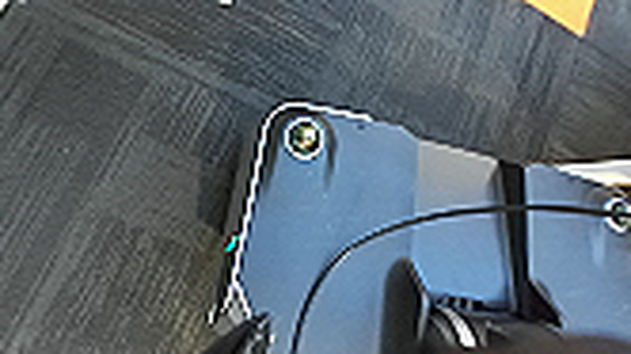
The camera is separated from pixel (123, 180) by 637 mm.
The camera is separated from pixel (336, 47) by 784 mm.
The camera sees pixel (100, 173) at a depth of 630 mm.
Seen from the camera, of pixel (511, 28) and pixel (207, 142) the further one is pixel (511, 28).
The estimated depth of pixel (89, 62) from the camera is 651 mm.
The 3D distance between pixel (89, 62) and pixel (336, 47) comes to 504 mm.
